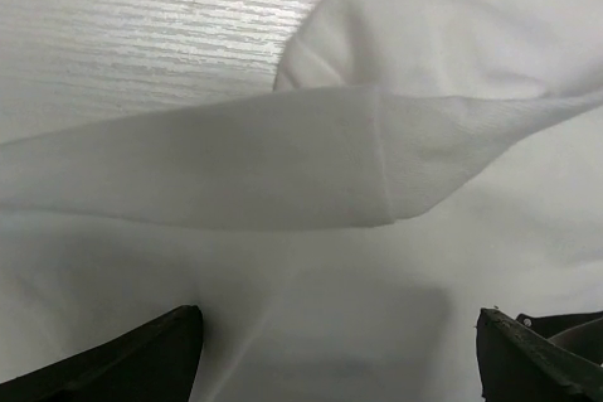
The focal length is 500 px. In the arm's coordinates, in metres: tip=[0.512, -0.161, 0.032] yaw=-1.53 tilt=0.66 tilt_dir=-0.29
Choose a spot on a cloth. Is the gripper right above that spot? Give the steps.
Cloth: pixel (572, 107)
Going straight down, the gripper lands at: (327, 303)
Error right in the picture: about 0.081 m
Error up in the picture: about 0.062 m
Picture right, in the arm's axes = (cos(yaw), sin(yaw)) = (cos(-1.53), sin(-1.53)) = (0.041, -0.999)
Picture up, in the arm's axes = (-sin(yaw), cos(yaw)) = (0.999, 0.041)
Move = error right * picture right + error up * picture up = 0.081 * (0.041, -0.999) + 0.062 * (0.999, 0.041) = (0.065, -0.078) m
New position = tip + move = (0.512, -0.161) + (0.065, -0.078) = (0.577, -0.239) m
Length of the move = sqrt(0.065^2 + (-0.078)^2) = 0.102 m
Lined up (within 0.02 m)? 0.102 >= 0.02, so no
